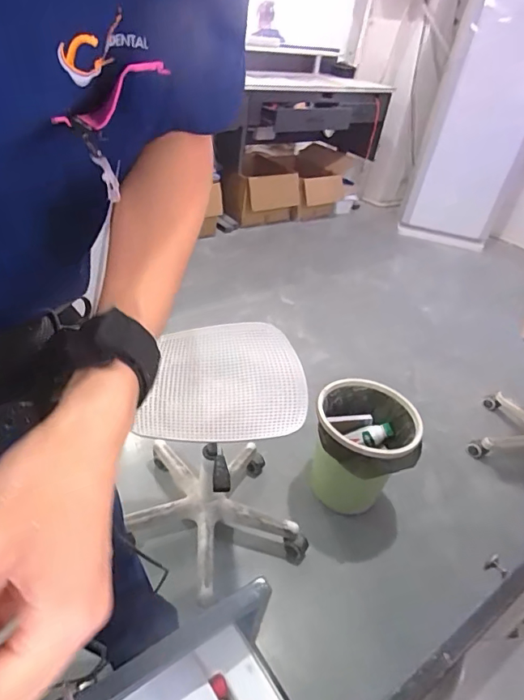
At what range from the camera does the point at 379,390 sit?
4.420 ft

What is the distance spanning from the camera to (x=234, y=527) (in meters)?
1.264

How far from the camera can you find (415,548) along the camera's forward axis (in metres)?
1.358

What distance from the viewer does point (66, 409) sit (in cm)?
21.4

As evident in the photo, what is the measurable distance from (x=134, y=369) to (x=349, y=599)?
113.0cm

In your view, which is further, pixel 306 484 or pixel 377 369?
pixel 377 369

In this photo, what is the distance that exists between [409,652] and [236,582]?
410mm

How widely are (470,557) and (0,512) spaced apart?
1432 mm

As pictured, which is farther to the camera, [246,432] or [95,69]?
[246,432]

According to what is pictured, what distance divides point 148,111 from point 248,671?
0.434 meters

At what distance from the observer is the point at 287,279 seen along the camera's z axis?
7.768 feet

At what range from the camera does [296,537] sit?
123.1cm

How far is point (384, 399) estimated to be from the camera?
136.1 centimetres

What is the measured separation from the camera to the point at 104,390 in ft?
0.731

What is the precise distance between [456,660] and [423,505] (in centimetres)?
118.5

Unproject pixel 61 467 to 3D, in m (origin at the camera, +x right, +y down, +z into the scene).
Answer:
(-0.089, 0.052, 0.199)

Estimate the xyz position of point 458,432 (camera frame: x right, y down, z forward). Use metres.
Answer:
(0.706, 0.292, 1.731)

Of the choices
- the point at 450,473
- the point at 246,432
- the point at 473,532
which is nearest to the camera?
the point at 246,432

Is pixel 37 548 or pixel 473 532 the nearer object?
pixel 37 548

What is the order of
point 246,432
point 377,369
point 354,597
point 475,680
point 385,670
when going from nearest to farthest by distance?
point 475,680 < point 246,432 < point 385,670 < point 354,597 < point 377,369

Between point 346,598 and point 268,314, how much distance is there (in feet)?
4.326

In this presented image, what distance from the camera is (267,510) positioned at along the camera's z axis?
137.0cm

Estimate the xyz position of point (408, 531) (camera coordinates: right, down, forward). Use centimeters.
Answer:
(42.4, 52.6, 140.5)
